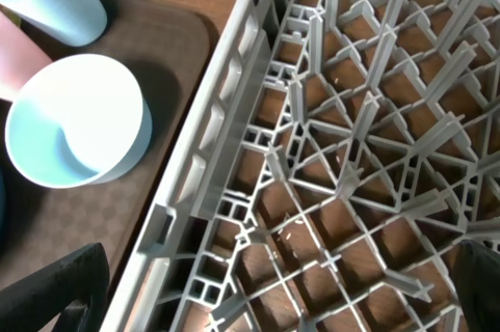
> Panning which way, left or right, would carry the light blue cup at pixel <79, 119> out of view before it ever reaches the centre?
right
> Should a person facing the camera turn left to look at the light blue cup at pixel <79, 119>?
no
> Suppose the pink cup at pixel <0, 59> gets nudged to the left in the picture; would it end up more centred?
no
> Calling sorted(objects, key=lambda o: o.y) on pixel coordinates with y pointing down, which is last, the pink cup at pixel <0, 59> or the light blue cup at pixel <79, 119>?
the light blue cup
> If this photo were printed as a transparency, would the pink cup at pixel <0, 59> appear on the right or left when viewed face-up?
left
